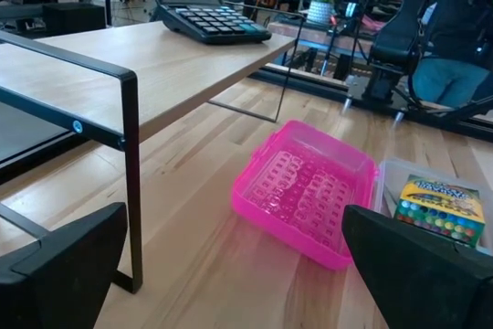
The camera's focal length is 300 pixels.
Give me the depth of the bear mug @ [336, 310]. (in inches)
Bear mug not visible.

